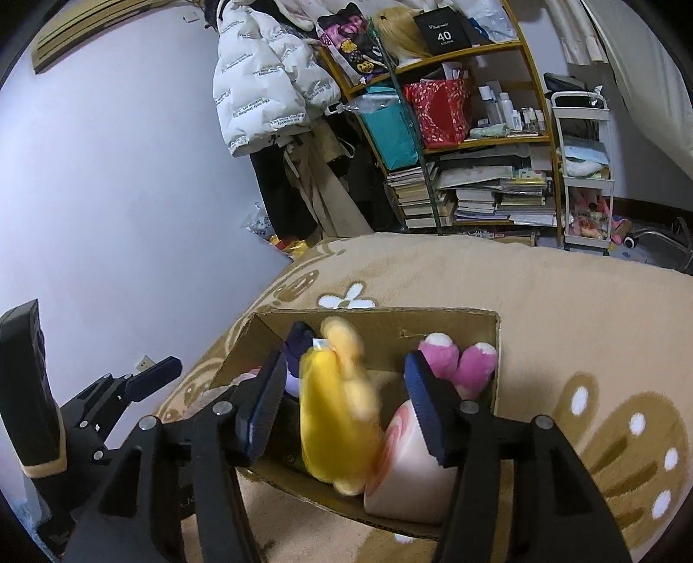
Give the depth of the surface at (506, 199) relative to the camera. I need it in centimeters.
83.6 centimeters.
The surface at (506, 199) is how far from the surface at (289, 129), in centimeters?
84.7 centimeters.
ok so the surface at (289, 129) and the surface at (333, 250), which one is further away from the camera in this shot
The surface at (289, 129).
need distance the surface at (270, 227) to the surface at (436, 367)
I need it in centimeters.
114.4 centimeters.
